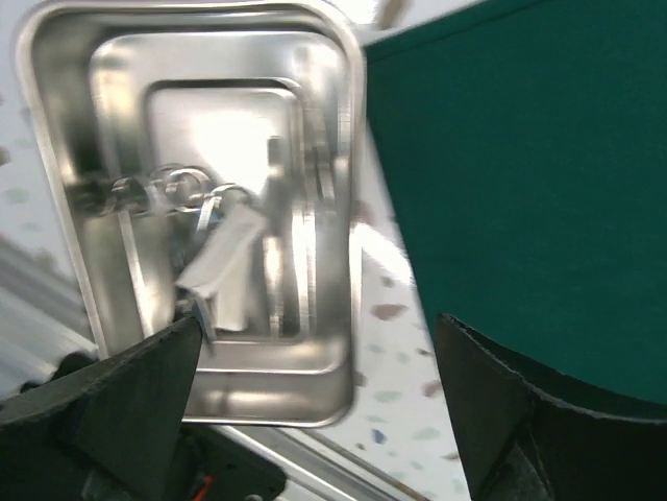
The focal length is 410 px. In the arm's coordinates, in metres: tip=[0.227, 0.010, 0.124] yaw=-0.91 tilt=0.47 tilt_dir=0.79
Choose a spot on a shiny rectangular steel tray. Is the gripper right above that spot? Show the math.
Shiny rectangular steel tray: at (244, 91)
Where the gripper would land: (336, 225)
Offset right in the image ≈ -0.052 m
Offset up in the image ≈ 0.078 m
Image right, in the arm's axes = (cos(yaw), sin(yaw)) = (cos(-0.91), sin(-0.91)) = (0.614, -0.790)
Image up, in the arm's axes = (-sin(yaw), cos(yaw)) = (0.790, 0.614)
Move = offset right × image right + offset up × image up = -0.052 × (0.614, -0.790) + 0.078 × (0.790, 0.614) = (0.030, 0.089) m
Target = tip + move = (0.227, 0.010) + (0.030, 0.089) = (0.257, 0.099) m
Length of the move = √(0.030² + 0.089²) = 0.094 m
Lined up (within 0.02 m)? 0.094 ≥ 0.02, so no
